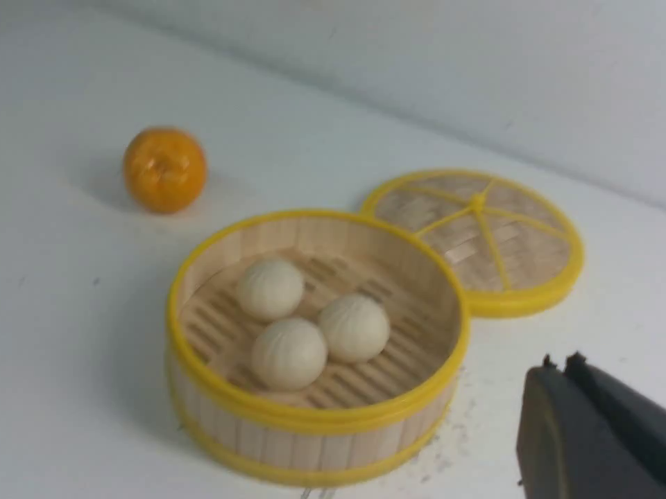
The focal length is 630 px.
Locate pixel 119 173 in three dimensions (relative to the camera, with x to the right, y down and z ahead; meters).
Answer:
(-0.238, -0.085, 0.698)

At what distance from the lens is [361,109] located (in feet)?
2.787

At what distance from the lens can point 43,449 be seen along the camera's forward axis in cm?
42.8

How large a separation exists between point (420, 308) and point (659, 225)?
32.8 centimetres

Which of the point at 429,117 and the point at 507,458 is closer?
the point at 507,458

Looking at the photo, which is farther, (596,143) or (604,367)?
(596,143)

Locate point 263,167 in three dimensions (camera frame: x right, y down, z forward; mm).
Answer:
(-79, -95, 723)

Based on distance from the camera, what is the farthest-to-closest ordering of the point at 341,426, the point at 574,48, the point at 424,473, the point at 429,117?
the point at 429,117 > the point at 574,48 > the point at 424,473 > the point at 341,426

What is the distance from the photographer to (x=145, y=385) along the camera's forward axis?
47.6cm

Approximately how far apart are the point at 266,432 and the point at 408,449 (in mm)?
97

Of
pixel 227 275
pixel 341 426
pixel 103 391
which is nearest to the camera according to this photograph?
pixel 341 426

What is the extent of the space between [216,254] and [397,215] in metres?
0.196

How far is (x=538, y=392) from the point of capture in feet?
0.329

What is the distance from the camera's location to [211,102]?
84.8 cm

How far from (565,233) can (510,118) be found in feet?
0.661

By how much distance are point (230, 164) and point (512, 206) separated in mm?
315

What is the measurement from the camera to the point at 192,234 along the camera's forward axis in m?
0.619

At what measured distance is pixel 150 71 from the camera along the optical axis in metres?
0.912

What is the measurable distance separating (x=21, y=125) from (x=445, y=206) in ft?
1.748

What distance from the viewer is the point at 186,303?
1.533ft

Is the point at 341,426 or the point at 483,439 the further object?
the point at 483,439

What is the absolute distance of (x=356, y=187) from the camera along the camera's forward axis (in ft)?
2.296

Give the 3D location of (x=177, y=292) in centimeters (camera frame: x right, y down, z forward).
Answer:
(-11.2, 3.1, 44.9)
